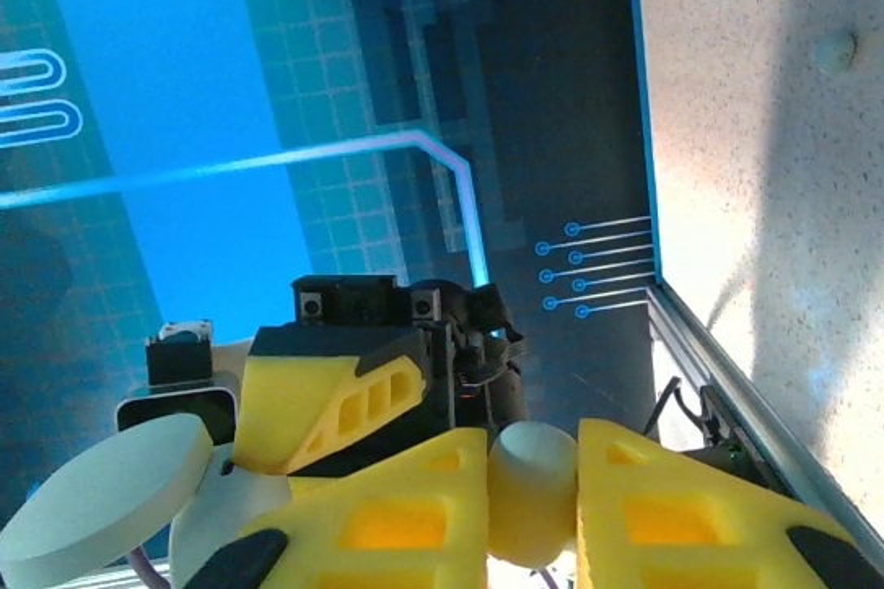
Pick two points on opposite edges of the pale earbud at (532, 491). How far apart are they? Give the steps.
True size ≈ 1.8 cm
Edges: (532, 422), (532, 567)
Size in pixels = 567 - 422 = 145 px
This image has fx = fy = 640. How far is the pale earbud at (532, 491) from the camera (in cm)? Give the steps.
Depth = focal length * true size / size in pixels = 640 * 1.8 / 145 = 7.9 cm
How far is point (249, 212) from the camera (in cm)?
73.8
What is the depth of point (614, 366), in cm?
83.1
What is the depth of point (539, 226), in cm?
77.4
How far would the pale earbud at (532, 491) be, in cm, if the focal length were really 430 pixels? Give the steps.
Depth = focal length * true size / size in pixels = 430 * 1.8 / 145 = 5.3 cm
